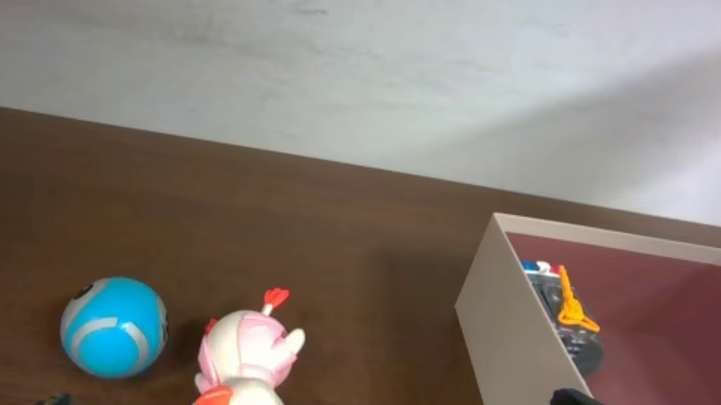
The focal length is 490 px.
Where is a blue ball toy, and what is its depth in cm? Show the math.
Pixel: (115, 314)
Edges: (62, 327), (165, 327)
Apparent span = 165 − 62 = 103 px
Real span ≈ 5.5 cm
Depth = focal length × real span ÷ apparent span = 490 × 5.5 ÷ 103 = 26.2 cm
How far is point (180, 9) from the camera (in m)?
0.541
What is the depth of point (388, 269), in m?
0.442
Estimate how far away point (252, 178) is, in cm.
55.0
